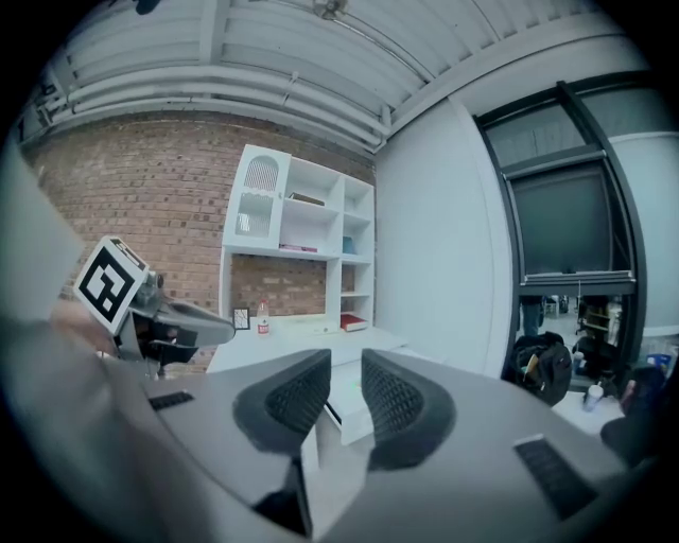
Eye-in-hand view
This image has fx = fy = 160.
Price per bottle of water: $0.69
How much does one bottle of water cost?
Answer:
One bottle of water costs $0.69.
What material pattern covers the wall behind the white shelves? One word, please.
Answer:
Brick
Is the distance from the camera to pixel [299, 233] greater than the distance to pixel [283, 245]? Answer yes or no.
Answer:
yes
i need the depth for the point seen at [349, 397]
Report lengths in centimeters.
Answer:
approximately 53.4 centimeters
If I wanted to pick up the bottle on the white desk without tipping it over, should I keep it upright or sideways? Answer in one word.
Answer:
Upright
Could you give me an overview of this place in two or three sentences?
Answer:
This is a wide, fisheye view of a room with a brick wall, a pale ceiling with exposed beams, and a white desk and shelf unit holding a few items. A gripper with two dark textured fingertips fills the foreground, and another device carrying a black-and-white marker is at the left. On the right, a dark-framed window looks onto a cluttered area with a black backpack.
Does the gap between the lens and pixel [282, 231] exceed 200 centimeters? Answer yes or no.
Answer:
no
How much distance separates the camera from pixel [370, 248]? Report lengths in centimeters.
Answer:
approximately 122.3 centimeters
